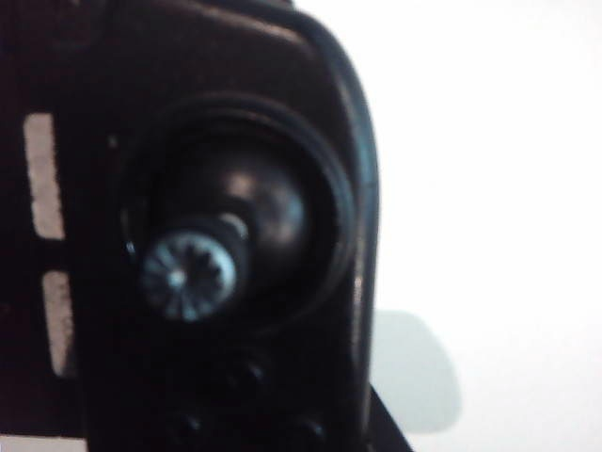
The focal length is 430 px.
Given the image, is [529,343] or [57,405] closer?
[57,405]

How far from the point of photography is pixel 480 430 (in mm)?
125

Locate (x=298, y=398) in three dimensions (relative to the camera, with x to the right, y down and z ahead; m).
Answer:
(-0.001, 0.027, 0.067)

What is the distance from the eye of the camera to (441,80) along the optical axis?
0.311ft

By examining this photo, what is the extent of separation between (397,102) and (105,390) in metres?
0.080

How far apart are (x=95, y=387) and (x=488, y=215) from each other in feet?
0.295

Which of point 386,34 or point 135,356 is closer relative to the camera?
point 135,356

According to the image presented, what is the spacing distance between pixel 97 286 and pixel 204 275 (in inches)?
0.77

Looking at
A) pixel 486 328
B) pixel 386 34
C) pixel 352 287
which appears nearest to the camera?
pixel 352 287

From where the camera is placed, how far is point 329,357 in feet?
0.216

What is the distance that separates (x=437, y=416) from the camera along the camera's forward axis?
12.4cm

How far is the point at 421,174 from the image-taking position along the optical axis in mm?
102

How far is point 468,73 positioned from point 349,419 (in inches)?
2.94

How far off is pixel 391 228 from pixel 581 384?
0.232ft

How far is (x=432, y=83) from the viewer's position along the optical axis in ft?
0.312

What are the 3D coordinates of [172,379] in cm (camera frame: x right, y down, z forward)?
(-2.1, 2.4, 6.6)

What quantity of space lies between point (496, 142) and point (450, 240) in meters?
0.025

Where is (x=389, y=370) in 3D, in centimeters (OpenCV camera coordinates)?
(2.3, 4.1, 12.0)

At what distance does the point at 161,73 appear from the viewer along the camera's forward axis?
5.7 cm

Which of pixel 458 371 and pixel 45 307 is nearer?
pixel 45 307

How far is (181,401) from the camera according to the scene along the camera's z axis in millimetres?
67

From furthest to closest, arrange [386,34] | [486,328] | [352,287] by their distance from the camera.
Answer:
[486,328]
[386,34]
[352,287]

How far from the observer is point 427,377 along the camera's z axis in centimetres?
12.0
